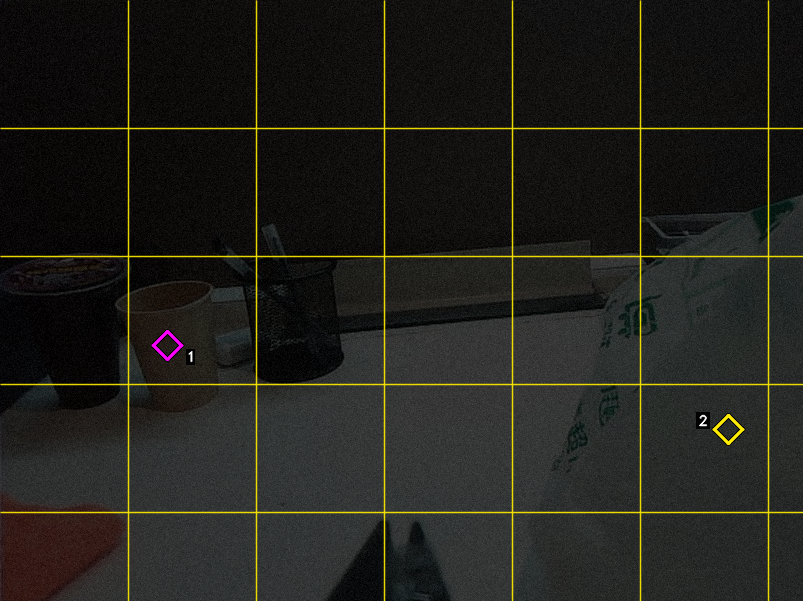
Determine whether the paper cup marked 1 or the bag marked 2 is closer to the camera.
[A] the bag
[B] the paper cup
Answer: [A] the bag
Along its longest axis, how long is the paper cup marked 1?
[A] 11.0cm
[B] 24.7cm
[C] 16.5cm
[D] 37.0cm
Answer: [A] 11.0cm
